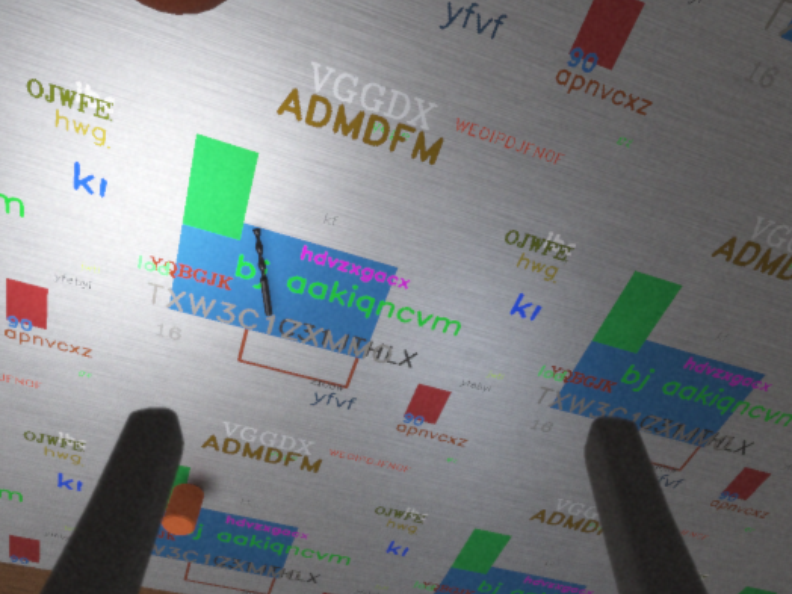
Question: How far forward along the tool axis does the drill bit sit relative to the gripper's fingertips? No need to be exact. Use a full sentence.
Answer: Depth-wise, along the approach, the drill bit lies in front of the fingers by 29cm.

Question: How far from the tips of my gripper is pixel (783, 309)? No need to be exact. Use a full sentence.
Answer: The Euclidean distance from the gripper fingertips to pixel (783, 309) is 43cm.

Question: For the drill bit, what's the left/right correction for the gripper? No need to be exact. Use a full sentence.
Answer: The left/right gap between the gripper fingers and the drill bit measures 9cm to the left.

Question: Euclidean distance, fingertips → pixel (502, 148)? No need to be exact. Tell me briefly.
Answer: Distance from the fingertips to pixel (502, 148): 32cm.

